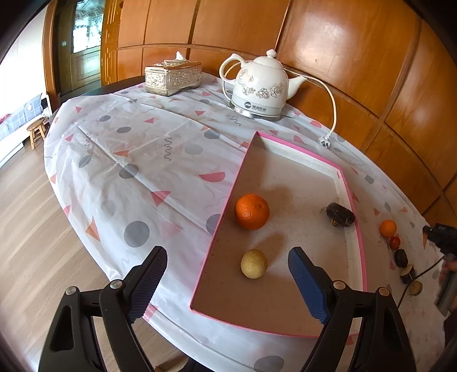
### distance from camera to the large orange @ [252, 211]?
Its depth is about 174 mm.

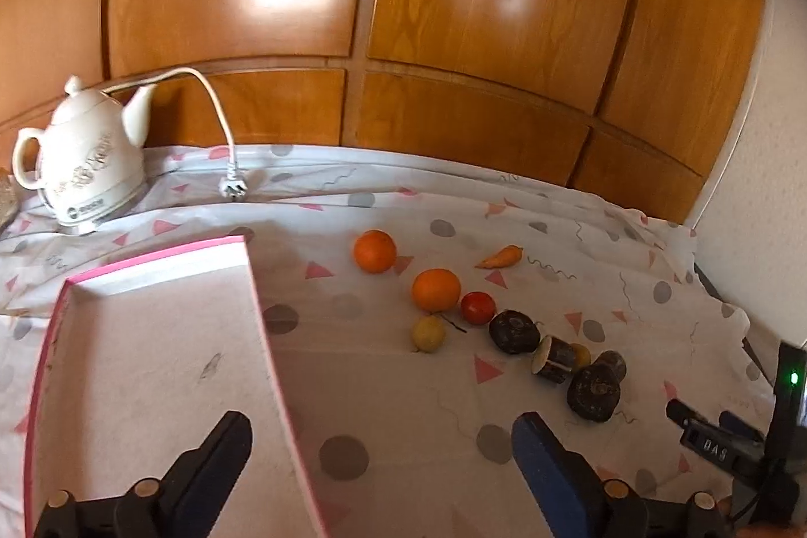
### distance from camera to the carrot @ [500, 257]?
Its depth is about 358 mm.

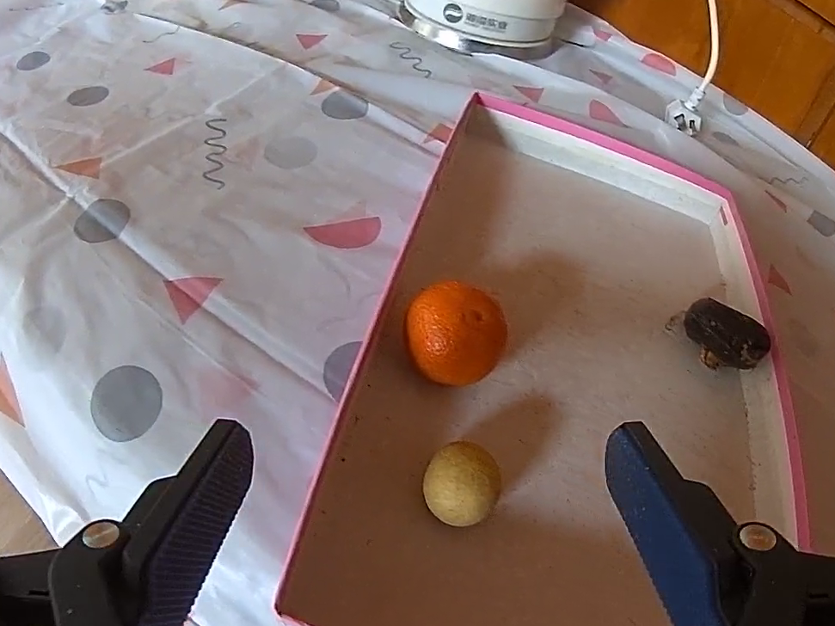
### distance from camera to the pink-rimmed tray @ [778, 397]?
Its depth is about 203 mm.

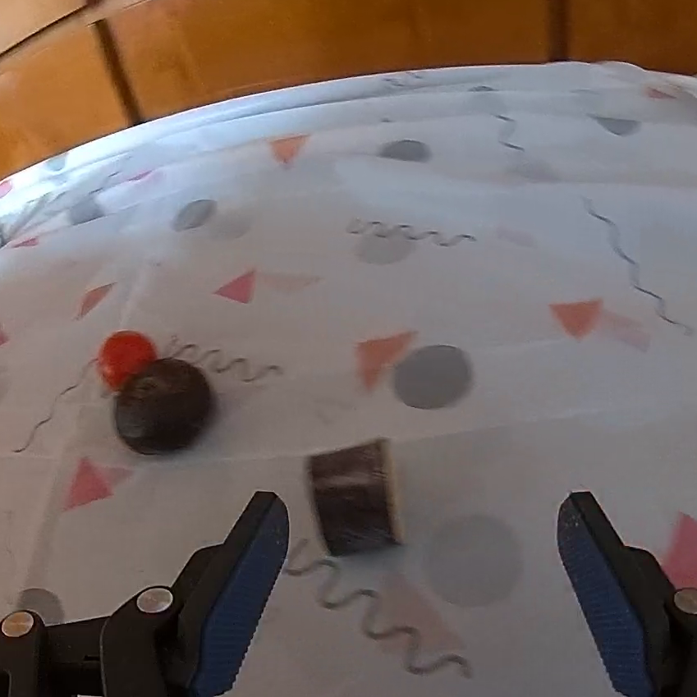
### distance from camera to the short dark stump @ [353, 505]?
Its depth is about 133 mm.

